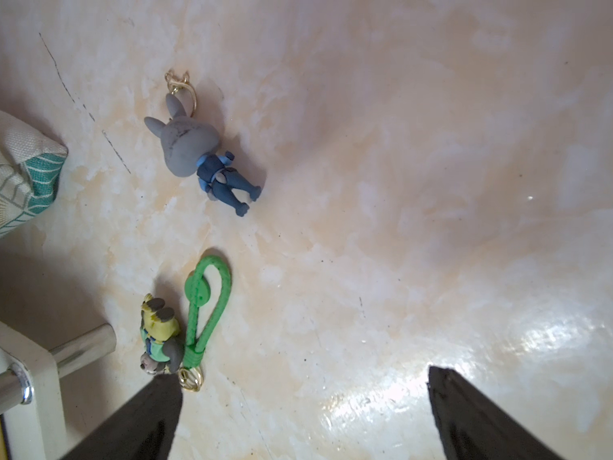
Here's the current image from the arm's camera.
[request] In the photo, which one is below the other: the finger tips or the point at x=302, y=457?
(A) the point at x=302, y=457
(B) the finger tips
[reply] (A)
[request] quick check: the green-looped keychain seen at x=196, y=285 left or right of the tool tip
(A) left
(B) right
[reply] (A)
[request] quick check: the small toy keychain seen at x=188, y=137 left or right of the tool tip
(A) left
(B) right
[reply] (A)
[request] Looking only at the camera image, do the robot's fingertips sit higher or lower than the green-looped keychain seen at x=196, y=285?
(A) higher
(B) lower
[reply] (B)
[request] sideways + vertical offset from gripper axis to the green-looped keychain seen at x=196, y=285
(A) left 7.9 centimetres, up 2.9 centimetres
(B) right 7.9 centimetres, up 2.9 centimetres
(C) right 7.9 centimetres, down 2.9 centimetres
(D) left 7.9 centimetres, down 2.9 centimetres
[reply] (D)
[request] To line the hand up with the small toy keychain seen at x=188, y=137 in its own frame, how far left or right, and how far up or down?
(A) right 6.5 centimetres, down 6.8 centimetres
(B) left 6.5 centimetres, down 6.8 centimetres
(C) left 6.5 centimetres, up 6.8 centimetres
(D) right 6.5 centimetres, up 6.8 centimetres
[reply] (C)
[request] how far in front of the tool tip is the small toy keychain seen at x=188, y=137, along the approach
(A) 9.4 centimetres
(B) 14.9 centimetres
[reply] (A)
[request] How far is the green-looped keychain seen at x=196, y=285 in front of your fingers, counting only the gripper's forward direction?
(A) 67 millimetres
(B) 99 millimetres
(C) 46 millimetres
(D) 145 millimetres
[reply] (B)
